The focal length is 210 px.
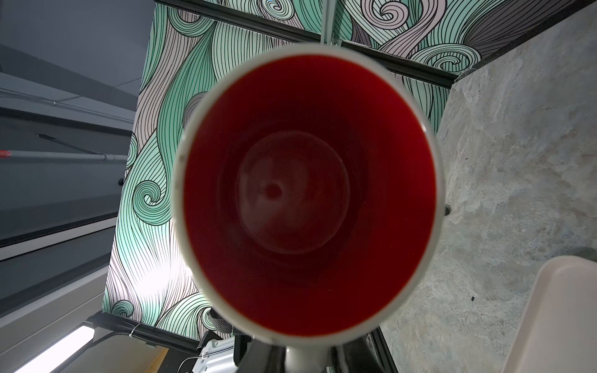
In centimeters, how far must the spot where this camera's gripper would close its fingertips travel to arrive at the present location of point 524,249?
37.6

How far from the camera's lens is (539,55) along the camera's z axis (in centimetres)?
35.5

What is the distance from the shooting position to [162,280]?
0.738 metres

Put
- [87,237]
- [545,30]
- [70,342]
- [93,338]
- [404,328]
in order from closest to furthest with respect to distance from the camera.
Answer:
1. [545,30]
2. [404,328]
3. [70,342]
4. [93,338]
5. [87,237]

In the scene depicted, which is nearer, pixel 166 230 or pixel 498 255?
pixel 498 255

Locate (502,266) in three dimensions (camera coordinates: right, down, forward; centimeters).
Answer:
(30.3, 12.1, 32.5)

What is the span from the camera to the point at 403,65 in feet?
2.067

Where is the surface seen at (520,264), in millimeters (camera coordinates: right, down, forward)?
(305, 108, 299)

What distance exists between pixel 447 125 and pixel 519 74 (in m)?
0.191

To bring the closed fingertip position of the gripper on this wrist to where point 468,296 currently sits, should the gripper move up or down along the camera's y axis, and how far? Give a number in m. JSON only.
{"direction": "down", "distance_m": 0.136}

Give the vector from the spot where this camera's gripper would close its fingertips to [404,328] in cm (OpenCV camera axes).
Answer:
(24.2, 28.6, 42.6)

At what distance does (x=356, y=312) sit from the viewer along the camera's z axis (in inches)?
2.41

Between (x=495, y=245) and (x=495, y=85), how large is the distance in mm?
312

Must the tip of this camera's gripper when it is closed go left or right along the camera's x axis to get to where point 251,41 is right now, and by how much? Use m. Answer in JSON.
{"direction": "left", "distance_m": 0.174}

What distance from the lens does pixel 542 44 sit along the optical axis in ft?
1.169

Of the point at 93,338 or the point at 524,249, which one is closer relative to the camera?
the point at 524,249

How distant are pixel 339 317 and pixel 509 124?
19.53 inches

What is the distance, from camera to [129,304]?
0.750 meters

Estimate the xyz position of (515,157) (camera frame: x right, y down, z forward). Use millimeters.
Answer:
(349, -41, 351)

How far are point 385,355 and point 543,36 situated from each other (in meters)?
0.725

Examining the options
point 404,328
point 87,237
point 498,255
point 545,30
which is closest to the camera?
point 498,255

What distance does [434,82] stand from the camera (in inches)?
25.21

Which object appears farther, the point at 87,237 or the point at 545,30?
the point at 87,237

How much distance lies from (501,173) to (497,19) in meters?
0.291

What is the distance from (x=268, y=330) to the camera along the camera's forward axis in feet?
0.180

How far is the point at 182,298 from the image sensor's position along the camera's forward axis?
2.432 feet

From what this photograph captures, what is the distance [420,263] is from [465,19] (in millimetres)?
591
